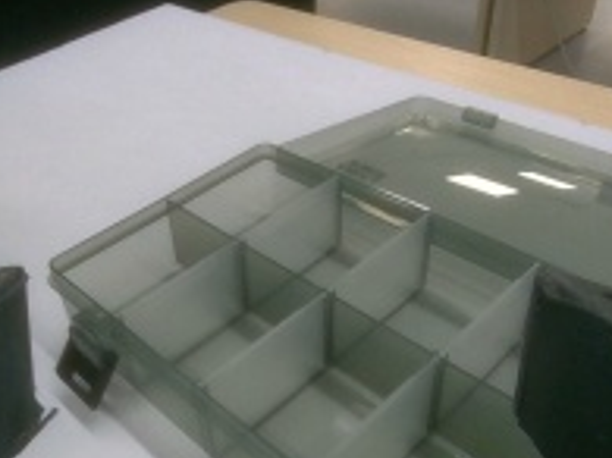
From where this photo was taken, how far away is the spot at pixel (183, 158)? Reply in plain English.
Looking through the camera, the spot at pixel (183, 158) is about 41.3 cm away.
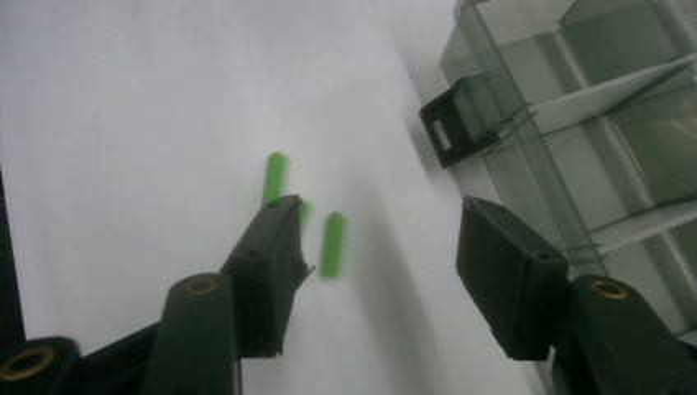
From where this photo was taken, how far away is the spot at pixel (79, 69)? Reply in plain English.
Looking through the camera, the spot at pixel (79, 69) is about 15.5 cm away.
